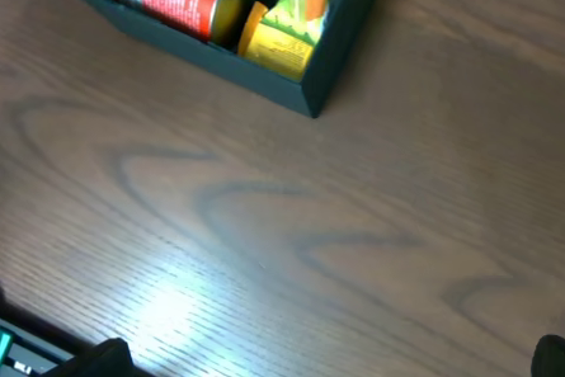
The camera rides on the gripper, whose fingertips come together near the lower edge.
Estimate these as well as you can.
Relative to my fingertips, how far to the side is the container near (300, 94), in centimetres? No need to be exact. 2 cm left
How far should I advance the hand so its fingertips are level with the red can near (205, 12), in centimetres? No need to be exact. 27 cm
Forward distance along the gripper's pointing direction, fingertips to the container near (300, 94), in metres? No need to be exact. 0.25 m
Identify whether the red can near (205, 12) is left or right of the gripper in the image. left
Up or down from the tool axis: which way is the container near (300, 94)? up
